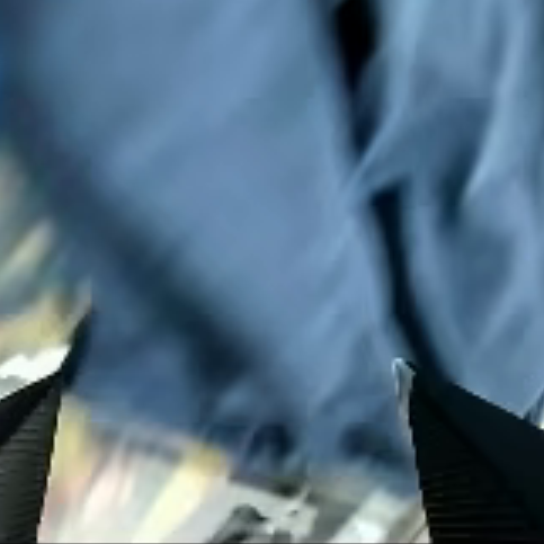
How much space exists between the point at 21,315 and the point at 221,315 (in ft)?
0.261

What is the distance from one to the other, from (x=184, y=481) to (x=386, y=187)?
13.4cm

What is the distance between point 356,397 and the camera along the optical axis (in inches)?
14.50

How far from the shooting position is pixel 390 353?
1.245 feet

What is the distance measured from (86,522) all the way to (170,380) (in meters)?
0.051

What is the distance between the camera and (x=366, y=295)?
1.105 ft

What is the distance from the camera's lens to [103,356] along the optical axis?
0.225 m

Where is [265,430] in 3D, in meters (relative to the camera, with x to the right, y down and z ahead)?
(-0.003, 0.062, 0.315)

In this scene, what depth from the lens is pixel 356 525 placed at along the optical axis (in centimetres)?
42.3

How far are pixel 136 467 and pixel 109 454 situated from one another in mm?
17

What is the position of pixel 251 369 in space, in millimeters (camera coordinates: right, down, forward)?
(-7, 35, 289)

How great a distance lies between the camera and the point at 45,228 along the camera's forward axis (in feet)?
0.628

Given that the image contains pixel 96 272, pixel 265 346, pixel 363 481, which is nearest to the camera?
pixel 96 272

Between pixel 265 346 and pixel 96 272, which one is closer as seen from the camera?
pixel 96 272

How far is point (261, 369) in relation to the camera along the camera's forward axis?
0.966 ft

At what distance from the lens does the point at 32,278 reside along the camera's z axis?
0.636 ft

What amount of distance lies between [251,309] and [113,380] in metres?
0.060

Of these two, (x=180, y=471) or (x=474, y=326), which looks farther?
(x=474, y=326)

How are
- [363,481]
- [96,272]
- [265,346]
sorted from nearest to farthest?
[96,272] → [265,346] → [363,481]

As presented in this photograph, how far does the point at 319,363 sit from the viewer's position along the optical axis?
32.7 centimetres

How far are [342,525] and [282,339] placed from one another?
155mm

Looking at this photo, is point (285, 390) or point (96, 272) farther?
point (285, 390)

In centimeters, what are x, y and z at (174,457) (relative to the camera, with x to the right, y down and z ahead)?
(-3.3, 6.3, 27.2)
